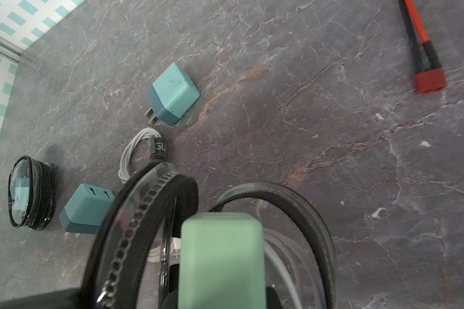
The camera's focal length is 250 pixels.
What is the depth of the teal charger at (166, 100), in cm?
24.1
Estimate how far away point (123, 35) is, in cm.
37.6
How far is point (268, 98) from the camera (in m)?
0.215
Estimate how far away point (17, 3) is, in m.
0.562
